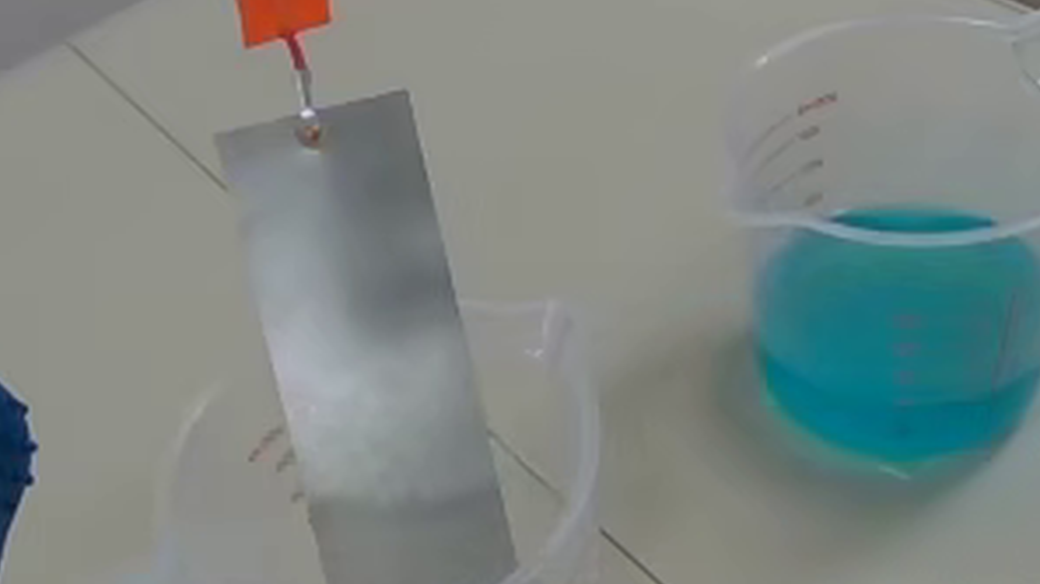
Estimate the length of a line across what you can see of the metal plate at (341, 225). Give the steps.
Real size ≈ 4.3 cm
Edge pixels: (278, 384), (462, 341)
Size in the image = sqrt((462 - 278)^2 + (384 - 341)^2) = 189 px
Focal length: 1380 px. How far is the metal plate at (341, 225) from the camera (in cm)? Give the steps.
Distance = focal length * real size / size in the image = 1380 * 4.3 / 189 = 31.4 cm
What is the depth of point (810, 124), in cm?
37.6
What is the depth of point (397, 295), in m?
0.31
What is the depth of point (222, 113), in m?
0.56
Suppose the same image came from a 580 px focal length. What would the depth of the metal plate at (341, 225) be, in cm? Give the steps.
Distance = focal length * real size / size in the image = 580 * 4.3 / 189 = 13.2 cm
